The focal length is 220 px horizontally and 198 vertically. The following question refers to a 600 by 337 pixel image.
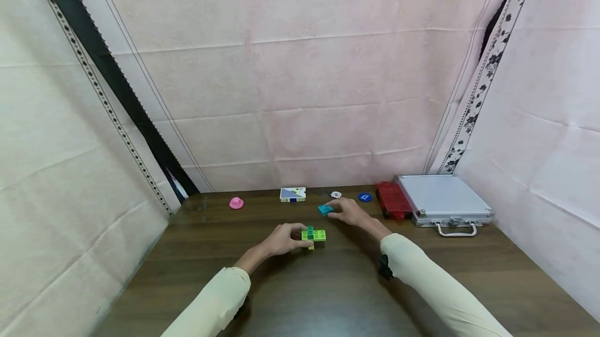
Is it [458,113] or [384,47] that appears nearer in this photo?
[384,47]

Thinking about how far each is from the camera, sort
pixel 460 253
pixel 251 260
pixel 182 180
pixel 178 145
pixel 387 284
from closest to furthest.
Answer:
pixel 251 260
pixel 387 284
pixel 460 253
pixel 178 145
pixel 182 180

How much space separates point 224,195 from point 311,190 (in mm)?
335

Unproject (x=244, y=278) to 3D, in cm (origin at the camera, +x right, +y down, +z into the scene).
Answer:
(-10.9, 23.3, 42.6)

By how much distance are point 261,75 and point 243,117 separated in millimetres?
139

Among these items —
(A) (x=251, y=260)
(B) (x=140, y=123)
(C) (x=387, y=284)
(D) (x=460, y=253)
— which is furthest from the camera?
(B) (x=140, y=123)

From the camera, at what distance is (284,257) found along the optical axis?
0.596 m

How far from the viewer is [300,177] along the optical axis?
0.803 meters

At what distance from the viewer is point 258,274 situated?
0.557m

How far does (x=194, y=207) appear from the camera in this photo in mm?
797

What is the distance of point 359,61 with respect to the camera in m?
0.548

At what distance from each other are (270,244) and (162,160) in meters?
0.495

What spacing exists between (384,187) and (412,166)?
0.479 ft

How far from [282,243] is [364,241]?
23.4 cm

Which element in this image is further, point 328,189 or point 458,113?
point 328,189

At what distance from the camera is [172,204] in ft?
2.606

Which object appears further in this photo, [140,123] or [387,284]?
[140,123]

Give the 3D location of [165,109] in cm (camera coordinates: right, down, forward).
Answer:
(-37.0, -18.0, 60.4)

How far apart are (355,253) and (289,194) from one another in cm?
31.3

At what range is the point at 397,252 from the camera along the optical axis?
449 millimetres

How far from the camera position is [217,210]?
77.3cm

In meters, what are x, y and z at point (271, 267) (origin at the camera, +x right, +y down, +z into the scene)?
(-0.078, 0.282, 0.570)

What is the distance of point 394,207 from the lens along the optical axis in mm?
682
